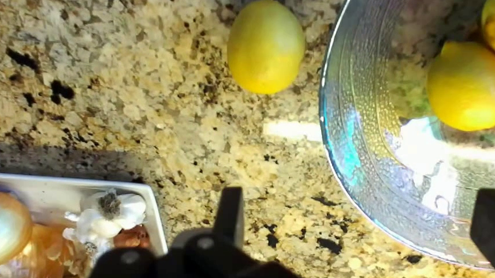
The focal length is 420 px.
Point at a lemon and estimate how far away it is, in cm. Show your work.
Position in the image: (267, 34)
Endpoints: (252, 92), (278, 2)
Apparent size = √((278 - 252)² + (92 - 2)²) = 94 px
Physical size ≈ 6.7 cm
Depth = focal length × physical size / apparent size = 420 × 6.7 / 94 = 29.9 cm
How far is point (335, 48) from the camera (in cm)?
24.8
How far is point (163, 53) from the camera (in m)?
0.37
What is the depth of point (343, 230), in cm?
46.3
